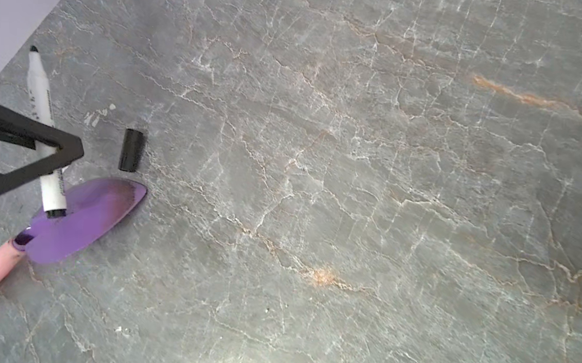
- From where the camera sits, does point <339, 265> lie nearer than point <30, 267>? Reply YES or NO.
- YES.
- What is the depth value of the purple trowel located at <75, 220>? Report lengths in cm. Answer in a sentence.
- Along the camera's viewing axis, the purple trowel located at <75, 220> is 30.0 cm out.
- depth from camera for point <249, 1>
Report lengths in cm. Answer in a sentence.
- Point <249, 1> has a depth from the camera of 32.4 cm.
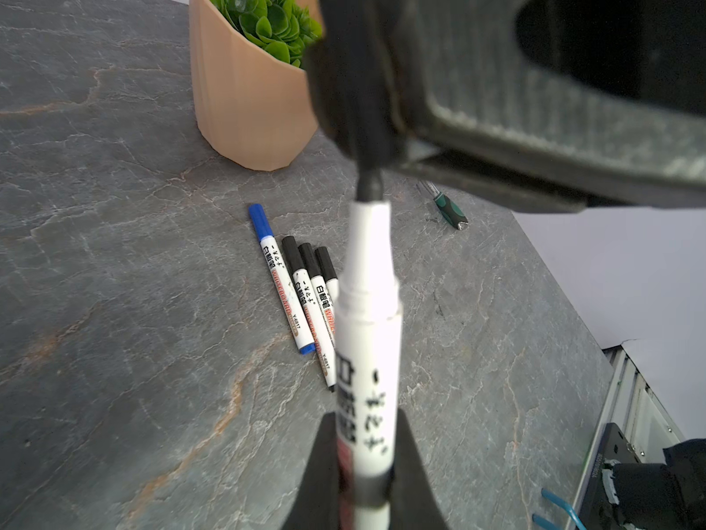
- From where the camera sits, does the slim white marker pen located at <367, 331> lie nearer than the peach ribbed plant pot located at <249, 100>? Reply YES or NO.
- YES.
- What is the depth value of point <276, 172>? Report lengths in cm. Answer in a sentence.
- Along the camera's viewing axis, point <276, 172> is 32.9 cm out.
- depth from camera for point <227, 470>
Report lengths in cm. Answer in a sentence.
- Point <227, 470> has a depth from the camera of 19.6 cm.
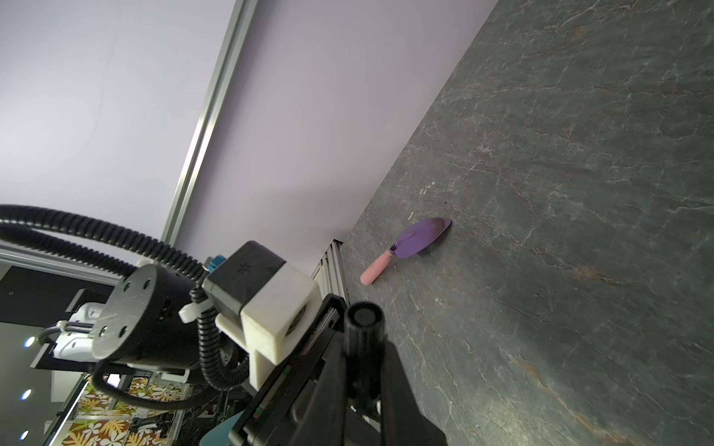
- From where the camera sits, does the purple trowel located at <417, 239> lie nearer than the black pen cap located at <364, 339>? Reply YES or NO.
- NO.
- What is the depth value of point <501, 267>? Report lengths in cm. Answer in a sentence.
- Along the camera's viewing axis, point <501, 267> is 29.5 cm out.
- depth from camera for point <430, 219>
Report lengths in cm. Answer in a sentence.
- Point <430, 219> has a depth from the camera of 41.6 cm.
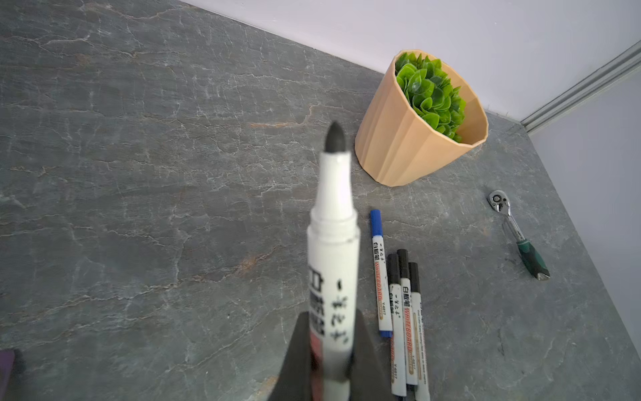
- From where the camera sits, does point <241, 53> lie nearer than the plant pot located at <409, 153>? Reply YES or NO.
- NO.
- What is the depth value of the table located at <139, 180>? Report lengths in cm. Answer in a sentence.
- Along the camera's viewing axis, the table located at <139, 180> is 22.4 cm out.
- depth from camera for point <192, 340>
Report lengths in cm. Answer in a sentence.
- Point <192, 340> has a depth from the camera of 19.1 cm.
